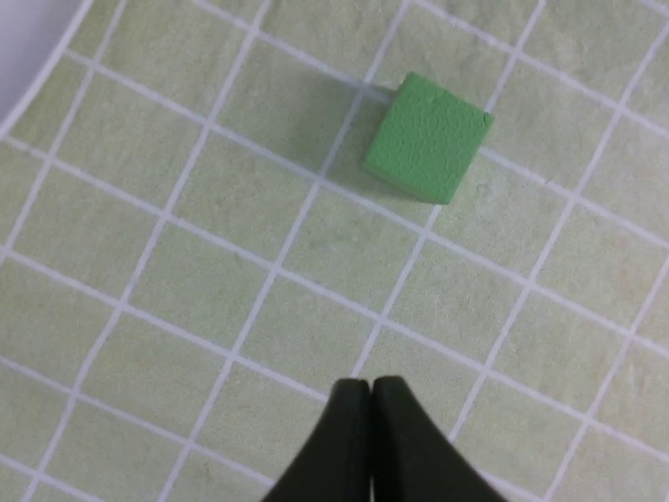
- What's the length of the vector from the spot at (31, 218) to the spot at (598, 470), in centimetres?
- 25.8 cm
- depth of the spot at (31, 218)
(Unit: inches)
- 10.1 in
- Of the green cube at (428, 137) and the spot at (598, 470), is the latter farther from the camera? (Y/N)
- Y
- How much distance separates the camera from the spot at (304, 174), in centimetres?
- 25.9 cm
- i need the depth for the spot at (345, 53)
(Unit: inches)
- 10.1 in
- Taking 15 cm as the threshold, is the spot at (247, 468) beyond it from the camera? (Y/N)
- Y
